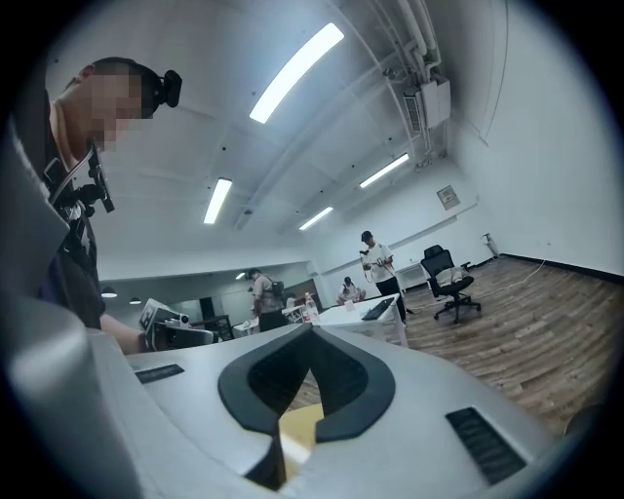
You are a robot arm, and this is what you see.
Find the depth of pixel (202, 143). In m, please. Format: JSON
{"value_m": 2.05}
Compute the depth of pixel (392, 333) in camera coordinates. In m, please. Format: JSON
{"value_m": 2.10}
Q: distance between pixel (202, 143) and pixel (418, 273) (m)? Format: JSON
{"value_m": 6.18}
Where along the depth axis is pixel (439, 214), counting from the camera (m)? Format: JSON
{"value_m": 3.41}
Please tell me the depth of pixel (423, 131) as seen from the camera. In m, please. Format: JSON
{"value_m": 2.25}
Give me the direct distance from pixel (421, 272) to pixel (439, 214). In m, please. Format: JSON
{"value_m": 1.77}
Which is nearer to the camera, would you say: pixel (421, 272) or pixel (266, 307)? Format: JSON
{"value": "pixel (266, 307)"}
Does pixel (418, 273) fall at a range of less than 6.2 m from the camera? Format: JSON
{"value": true}
